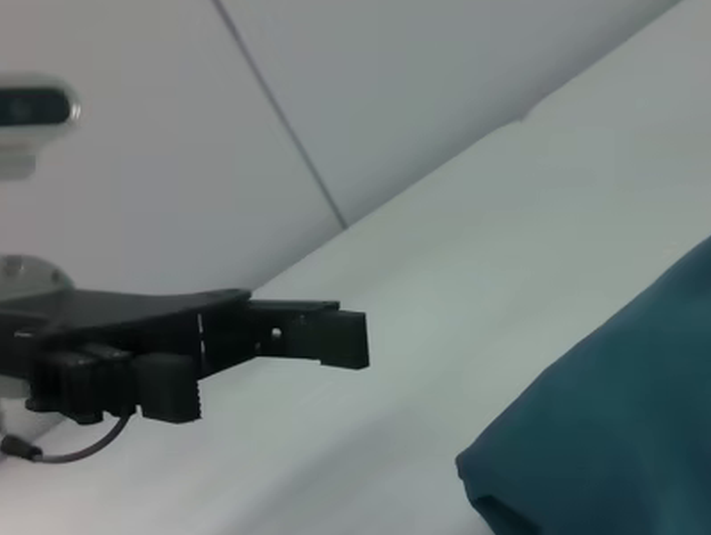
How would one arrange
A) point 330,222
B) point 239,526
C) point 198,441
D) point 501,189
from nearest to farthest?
point 239,526 → point 198,441 → point 501,189 → point 330,222

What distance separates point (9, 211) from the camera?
2.782 ft

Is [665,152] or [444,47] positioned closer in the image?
[665,152]

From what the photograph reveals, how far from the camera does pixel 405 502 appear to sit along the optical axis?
51.0 cm

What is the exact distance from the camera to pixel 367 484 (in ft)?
1.778

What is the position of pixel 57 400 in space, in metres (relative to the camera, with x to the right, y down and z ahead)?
(-0.103, 0.046, 0.382)

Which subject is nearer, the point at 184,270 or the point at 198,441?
the point at 198,441

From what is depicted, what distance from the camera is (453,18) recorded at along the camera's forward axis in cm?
94.6

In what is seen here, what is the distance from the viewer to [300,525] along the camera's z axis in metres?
0.545

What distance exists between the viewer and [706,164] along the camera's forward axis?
0.673 meters

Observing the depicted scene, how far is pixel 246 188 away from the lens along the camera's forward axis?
3.002 feet

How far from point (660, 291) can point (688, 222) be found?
4.03 inches

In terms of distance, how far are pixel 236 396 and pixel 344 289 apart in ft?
0.405

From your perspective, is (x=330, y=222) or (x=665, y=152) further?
(x=330, y=222)

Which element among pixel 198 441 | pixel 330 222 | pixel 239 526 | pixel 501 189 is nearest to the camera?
pixel 239 526

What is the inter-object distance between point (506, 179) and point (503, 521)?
430 mm

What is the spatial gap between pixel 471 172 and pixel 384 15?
156 millimetres

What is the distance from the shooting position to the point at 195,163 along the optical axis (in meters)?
0.893

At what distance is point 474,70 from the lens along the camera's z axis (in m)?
0.964

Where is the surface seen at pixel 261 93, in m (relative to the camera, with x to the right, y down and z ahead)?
(-0.077, -0.143, 0.902)

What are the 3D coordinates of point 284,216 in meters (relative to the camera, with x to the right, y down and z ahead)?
(-0.061, -0.044, 0.932)

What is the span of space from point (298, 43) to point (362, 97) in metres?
0.072

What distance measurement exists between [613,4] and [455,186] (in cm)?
26.5
